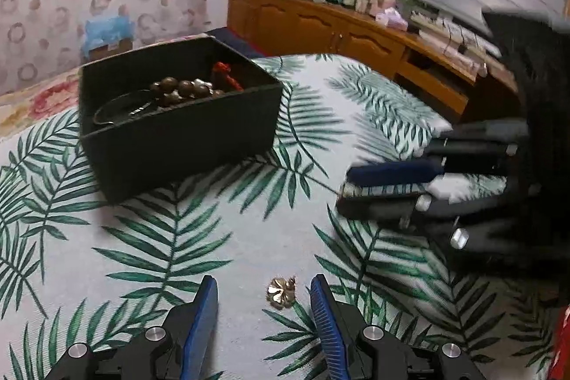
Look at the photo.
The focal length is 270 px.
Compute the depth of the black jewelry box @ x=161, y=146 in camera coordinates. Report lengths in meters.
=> I'd estimate 0.145 m.
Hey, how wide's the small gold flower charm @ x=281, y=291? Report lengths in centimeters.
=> roughly 1.5 cm
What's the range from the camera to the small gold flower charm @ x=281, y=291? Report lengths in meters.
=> Around 0.135 m.
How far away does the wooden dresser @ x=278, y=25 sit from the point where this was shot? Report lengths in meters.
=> Estimated at 1.439 m.
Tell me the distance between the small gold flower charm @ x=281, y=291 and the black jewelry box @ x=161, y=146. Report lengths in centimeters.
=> Just about 10.5 cm.
